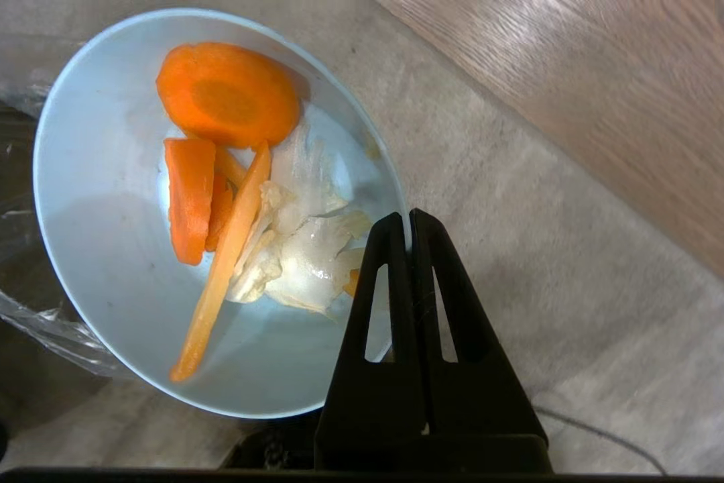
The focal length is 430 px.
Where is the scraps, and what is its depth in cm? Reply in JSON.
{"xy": [228, 94], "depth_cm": 12.9}
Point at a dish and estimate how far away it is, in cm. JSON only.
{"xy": [102, 222], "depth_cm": 14.7}
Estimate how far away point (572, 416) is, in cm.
75.2
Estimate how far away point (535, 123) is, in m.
0.590
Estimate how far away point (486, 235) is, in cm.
64.1
